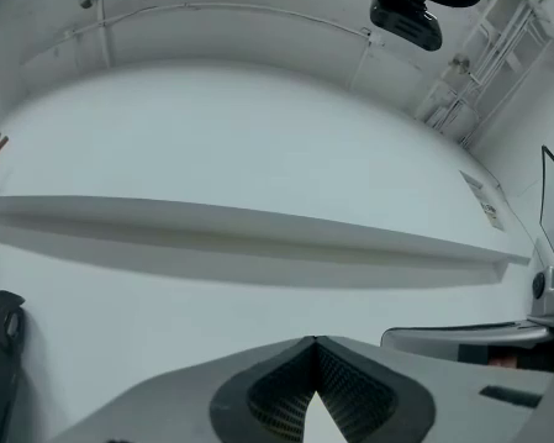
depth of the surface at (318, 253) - 61.7cm
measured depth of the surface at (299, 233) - 57.7cm
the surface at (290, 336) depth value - 45.3cm
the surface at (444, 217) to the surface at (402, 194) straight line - 25.4cm
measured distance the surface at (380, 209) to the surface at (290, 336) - 49.7cm
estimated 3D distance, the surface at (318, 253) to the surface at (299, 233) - 11.0cm
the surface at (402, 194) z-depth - 65.6cm
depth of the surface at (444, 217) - 63.7cm
